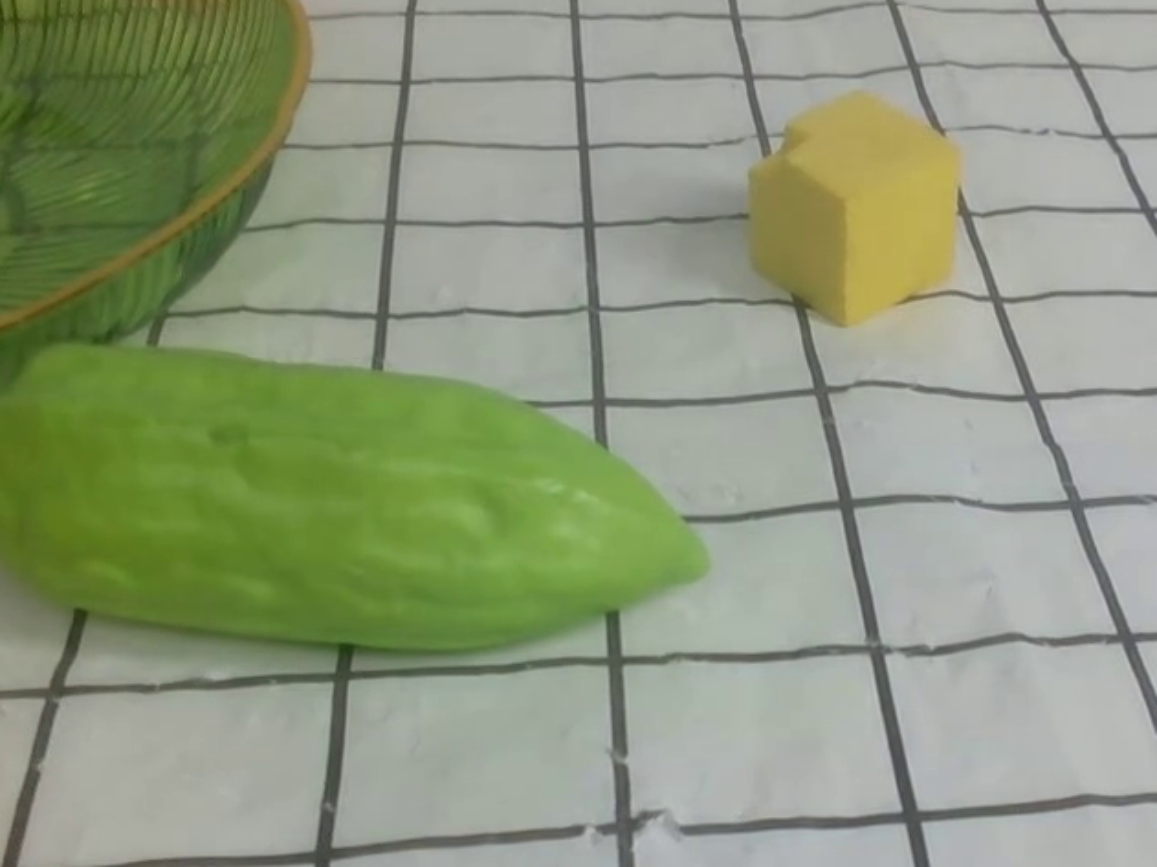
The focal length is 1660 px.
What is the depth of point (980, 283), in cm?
40.3
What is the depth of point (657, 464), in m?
0.35
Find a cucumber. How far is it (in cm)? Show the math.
Location: (220, 493)
Edges: (316, 643), (348, 370)
Size in the image = √((348 − 316)² + (643 − 370)²) = 275 px
Actual size ≈ 4.8 cm
Depth = focal length × actual size / size in the image = 1660 × 4.8 / 275 = 29.0 cm
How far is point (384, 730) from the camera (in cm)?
28.7
